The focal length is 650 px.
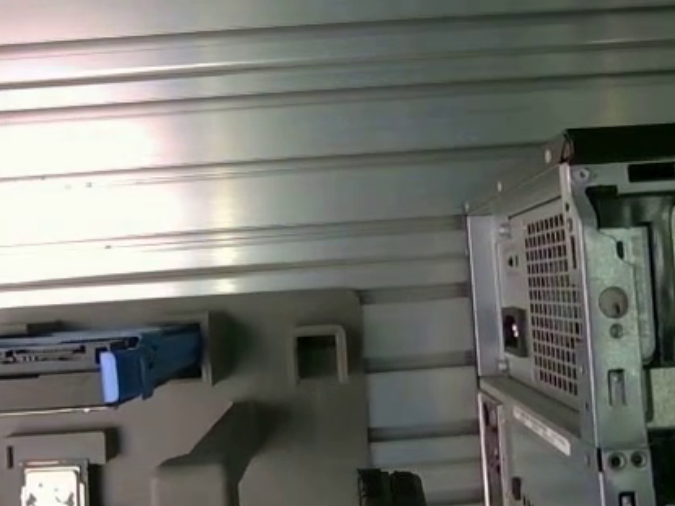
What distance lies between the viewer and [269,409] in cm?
36.4

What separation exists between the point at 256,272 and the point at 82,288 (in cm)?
10.1

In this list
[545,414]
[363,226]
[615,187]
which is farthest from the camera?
[363,226]

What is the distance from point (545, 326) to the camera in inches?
11.27

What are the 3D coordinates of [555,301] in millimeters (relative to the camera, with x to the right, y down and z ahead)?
(92, 21, 270)

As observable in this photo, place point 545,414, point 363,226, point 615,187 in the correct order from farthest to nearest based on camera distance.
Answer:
point 363,226 → point 545,414 → point 615,187

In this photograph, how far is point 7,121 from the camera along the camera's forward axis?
381 mm

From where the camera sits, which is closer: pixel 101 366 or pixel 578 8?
pixel 101 366

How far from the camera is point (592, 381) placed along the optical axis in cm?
20.0

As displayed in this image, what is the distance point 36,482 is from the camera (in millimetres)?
347

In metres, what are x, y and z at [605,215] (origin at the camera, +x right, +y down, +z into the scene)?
(0.086, -0.012, 0.205)

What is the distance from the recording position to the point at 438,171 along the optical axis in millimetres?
378

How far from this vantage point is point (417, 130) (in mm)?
379

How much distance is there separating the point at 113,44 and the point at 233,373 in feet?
0.68

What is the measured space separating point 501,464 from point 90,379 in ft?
0.66

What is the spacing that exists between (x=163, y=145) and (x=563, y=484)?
0.28m

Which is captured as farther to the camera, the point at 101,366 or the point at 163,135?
the point at 163,135

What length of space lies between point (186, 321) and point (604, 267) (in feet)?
0.69

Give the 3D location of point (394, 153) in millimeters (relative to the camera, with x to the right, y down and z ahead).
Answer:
(34, -58, 379)

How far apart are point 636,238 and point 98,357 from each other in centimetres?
18.2

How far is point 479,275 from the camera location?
0.36 meters

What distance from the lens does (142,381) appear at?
0.23 m

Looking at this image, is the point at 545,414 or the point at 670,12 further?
the point at 670,12
